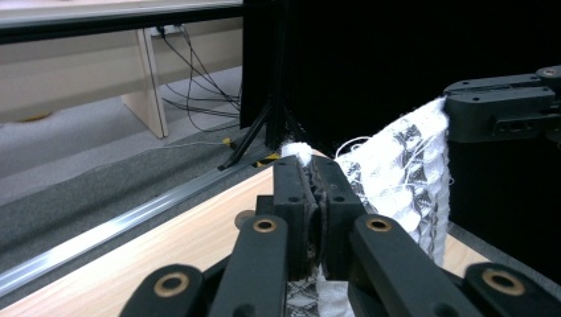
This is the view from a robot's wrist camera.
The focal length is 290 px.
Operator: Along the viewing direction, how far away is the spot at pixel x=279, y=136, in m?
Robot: 1.6 m
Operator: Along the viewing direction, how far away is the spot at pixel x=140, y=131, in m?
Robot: 1.7 m
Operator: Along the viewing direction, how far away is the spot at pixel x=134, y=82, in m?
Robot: 1.4 m
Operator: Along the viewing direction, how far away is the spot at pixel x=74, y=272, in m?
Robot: 0.4 m
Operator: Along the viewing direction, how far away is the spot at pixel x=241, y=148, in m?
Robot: 1.5 m
